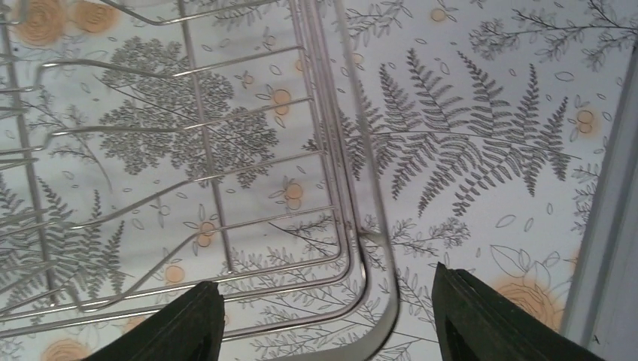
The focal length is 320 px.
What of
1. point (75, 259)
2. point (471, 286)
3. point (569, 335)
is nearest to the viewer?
point (471, 286)

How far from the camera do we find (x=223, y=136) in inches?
8.15

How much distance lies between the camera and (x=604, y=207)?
0.19 meters

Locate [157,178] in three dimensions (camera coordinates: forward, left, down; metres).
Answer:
(0.211, 0.107, -0.003)

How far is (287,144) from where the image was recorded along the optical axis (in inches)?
8.01

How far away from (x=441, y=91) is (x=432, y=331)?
0.478ft

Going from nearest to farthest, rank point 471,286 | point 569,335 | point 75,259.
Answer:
point 471,286 < point 569,335 < point 75,259

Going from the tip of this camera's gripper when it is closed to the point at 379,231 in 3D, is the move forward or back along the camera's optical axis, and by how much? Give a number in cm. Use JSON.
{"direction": "forward", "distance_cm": 10.3}

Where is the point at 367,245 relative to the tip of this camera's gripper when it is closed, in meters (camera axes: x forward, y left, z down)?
(0.103, -0.027, 0.004)

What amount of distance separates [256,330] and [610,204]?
0.742 ft

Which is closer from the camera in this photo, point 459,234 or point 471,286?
point 471,286

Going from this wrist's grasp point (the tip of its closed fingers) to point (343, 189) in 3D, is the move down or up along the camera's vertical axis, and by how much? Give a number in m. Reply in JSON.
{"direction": "up", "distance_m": 0.030}

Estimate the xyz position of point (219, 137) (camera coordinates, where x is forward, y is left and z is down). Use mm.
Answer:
(207, 65, -30)

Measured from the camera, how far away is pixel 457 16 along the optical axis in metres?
0.20

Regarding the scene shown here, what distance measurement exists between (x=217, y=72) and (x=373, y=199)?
12.9cm

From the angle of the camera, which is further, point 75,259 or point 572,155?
point 75,259

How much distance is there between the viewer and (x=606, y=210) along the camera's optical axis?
18.8cm

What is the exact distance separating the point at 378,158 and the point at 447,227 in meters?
0.06

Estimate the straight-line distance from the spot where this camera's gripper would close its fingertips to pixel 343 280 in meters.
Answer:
0.11

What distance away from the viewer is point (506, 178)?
192mm

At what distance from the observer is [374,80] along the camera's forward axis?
19.9 cm

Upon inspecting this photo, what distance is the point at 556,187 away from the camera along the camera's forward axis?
18.9 centimetres

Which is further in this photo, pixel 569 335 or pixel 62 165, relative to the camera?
pixel 62 165

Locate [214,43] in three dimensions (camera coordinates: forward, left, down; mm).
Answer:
(208, 69, -91)

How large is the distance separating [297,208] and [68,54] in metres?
0.19

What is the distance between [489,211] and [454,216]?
0.067 feet

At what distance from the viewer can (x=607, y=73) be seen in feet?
0.62
